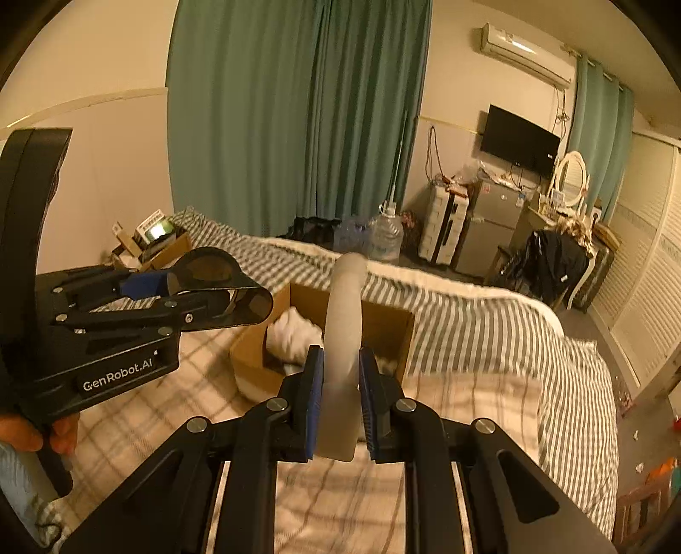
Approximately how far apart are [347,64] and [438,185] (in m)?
1.319

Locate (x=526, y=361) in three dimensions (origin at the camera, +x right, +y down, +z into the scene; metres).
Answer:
(0.330, 0.133, 0.367)

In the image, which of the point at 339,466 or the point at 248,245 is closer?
the point at 339,466

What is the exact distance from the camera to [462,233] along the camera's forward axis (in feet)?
6.170

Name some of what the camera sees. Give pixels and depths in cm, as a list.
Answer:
- bed (490, 409): 30.9 cm
- box (383, 337): 44.1 cm
- pale tube (345, 333): 12.7 cm

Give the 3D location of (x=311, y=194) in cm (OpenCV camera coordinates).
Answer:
(-26.9, -85.2, 234.3)

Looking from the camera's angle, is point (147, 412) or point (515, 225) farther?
point (515, 225)

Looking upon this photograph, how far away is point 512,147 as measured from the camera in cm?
160.9

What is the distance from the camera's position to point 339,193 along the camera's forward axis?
7.740 feet

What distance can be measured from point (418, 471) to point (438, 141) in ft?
7.643

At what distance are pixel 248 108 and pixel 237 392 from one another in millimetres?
1438

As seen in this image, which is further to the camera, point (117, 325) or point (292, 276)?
point (292, 276)

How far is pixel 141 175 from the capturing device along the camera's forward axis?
62.7 cm

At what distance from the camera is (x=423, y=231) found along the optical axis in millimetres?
1992

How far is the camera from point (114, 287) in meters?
0.127

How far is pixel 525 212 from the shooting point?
1738 mm

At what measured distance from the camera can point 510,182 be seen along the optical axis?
1674 mm

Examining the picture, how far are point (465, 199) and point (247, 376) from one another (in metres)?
1.851
